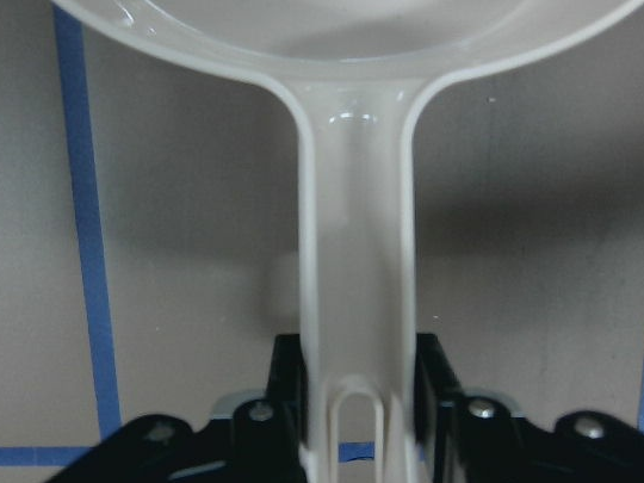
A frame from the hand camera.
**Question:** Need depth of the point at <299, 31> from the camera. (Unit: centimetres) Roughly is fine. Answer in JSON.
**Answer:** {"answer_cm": 20}

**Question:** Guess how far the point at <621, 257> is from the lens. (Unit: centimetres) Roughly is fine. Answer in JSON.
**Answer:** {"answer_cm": 23}

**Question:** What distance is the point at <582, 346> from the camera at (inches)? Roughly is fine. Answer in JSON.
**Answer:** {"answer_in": 10}

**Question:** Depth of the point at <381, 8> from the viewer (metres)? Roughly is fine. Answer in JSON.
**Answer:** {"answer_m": 0.20}

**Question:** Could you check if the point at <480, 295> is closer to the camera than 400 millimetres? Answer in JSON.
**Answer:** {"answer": true}

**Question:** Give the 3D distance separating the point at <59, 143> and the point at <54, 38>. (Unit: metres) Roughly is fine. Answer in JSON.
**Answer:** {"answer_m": 0.04}

